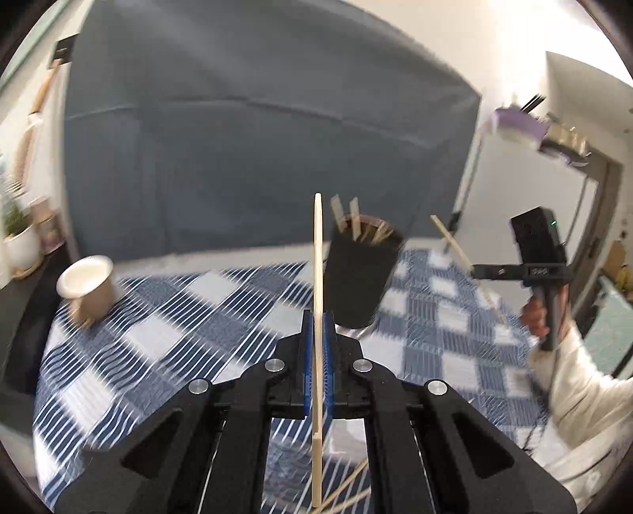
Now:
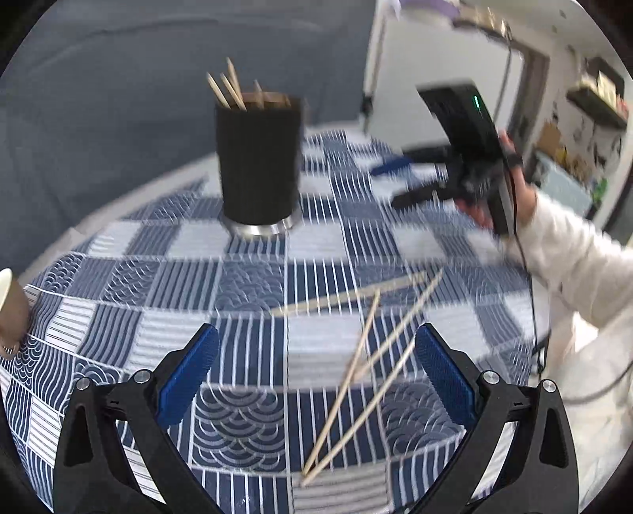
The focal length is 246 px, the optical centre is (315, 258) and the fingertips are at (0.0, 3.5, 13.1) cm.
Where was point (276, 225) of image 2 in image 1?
[354, 331]
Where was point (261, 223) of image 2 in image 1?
[344, 325]
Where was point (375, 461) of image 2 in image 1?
out of view
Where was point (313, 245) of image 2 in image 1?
[376, 356]
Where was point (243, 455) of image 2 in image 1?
[274, 484]
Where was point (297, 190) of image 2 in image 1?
[379, 309]
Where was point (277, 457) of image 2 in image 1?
[296, 493]
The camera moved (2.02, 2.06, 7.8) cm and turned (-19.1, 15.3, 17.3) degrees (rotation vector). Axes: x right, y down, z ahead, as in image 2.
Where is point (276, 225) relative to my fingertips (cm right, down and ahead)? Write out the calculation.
In image 1: (354, 331)
Lens distortion: too large to triangulate
Depth ≈ 29.8 cm
Right of the camera = (x - centre x) · depth / focal length = (276 - 315) · 29.8 / 246 = -4.7 cm
Down from the camera = (y - centre y) · depth / focal length = (225 - 258) · 29.8 / 246 = -4.0 cm
From the fingertips = (right, down, depth) - fingertips = (-4.7, -4.0, 29.8) - (0.0, 3.5, 13.1) = (-4.7, -7.5, 16.7) cm
If I closed now, would that point be between the fingertips? no
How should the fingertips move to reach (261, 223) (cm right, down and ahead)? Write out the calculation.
In image 1: (344, 325)
Lens distortion: too large to triangulate
Depth ≈ 28.8 cm
Right of the camera ≈ -6.5 cm
Down from the camera ≈ -4.2 cm
From the fingertips = (right, down, depth) - fingertips = (-6.5, -4.2, 28.8) - (0.0, 3.5, 13.1) = (-6.5, -7.7, 15.7) cm
If I closed now, would that point be between the fingertips? no
